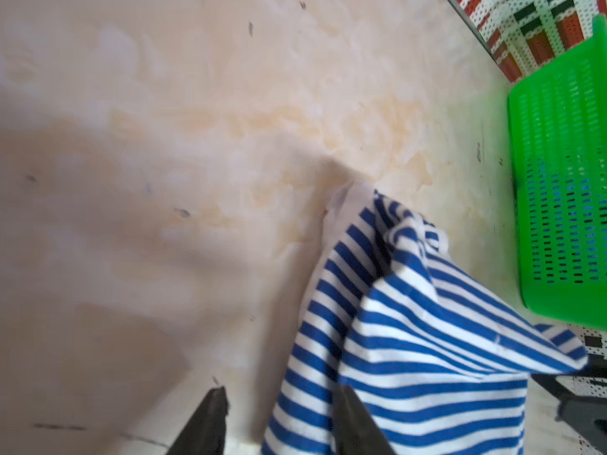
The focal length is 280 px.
<question>If the robot picked up the green basket near (x=567, y=168), which horizontal direction would it need to carry it to reach the striped cloth near (x=394, y=341)?</question>
<answer>left</answer>
<question>hey, quick one: if someone slid the green basket near (x=567, y=168) over to the striped cloth near (x=394, y=341), would it be getting closer to the camera or farther from it?</question>
<answer>closer</answer>
<question>To get to the striped cloth near (x=394, y=341), what vertical direction in the photo does the green basket near (x=567, y=168) need to move in?</question>
<answer>down</answer>
